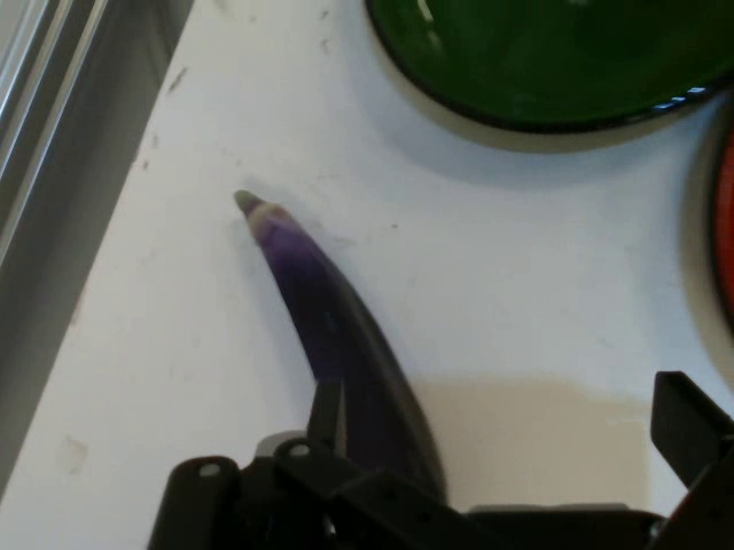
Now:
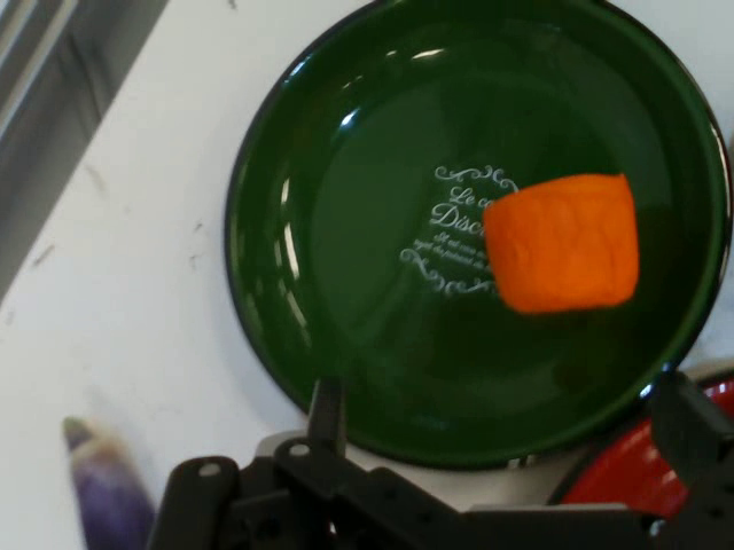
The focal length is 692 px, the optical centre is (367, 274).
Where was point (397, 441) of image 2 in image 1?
[566, 115]
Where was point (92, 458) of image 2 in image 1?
[271, 213]
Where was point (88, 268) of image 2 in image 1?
[224, 78]
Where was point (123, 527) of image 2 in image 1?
[313, 260]
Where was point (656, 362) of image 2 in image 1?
out of view
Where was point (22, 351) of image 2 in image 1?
[174, 165]
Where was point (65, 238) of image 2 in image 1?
[197, 59]
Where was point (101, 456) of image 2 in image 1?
[277, 212]
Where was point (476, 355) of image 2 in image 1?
[619, 46]
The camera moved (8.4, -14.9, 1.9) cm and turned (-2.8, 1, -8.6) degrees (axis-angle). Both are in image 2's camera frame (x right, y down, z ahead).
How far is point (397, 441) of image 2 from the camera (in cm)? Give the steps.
Match in image 1: (566, 115)
Lens distortion: small
With the camera's turn undone = (566, 115) rotated by (2.8, -1, 8.6) degrees = (579, 111)
Shift in y = 111 - 441 = -330 px
Pixels from centre = 111 - 274 = -163 px
Depth = (focal length * move down - pixels from centre * move ahead) / shift = (692 * (-14.9) - (-163) * 1.9) / (-330) = (-10310.8 - (-309.7)) / (-330) = -10001.1 / (-330) = 30.3 cm
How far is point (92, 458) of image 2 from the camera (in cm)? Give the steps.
Match in image 1: (271, 213)
Lens distortion: small
With the camera's turn undone = (271, 213) rotated by (2.8, -1, 8.6) degrees = (271, 164)
Shift in y = 164 - 458 = -294 px
Pixels from centre = 164 - 274 = -110 px
Depth = (focal length * move down - pixels from centre * move ahead) / shift = (692 * (-14.9) - (-110) * 1.9) / (-294) = (-10310.8 - (-209)) / (-294) = -10101.8 / (-294) = 34.4 cm
